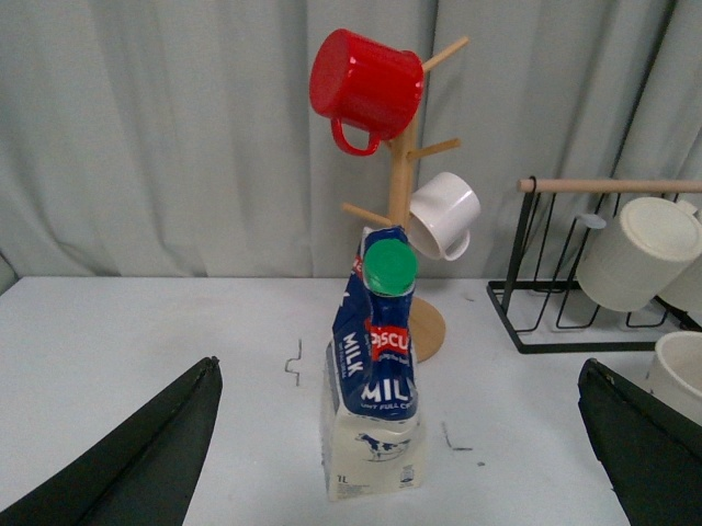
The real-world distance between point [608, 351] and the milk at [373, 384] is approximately 0.37 meters.
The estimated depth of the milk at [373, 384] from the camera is 0.26 meters.
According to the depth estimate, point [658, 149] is 0.48 meters from the camera.
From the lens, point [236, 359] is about 0.47 meters away.
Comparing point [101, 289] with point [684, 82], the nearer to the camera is point [684, 82].
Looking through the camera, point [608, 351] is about 0.49 meters away.
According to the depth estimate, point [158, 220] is 0.54 meters from the camera.
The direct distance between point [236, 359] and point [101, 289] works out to 0.25 meters.
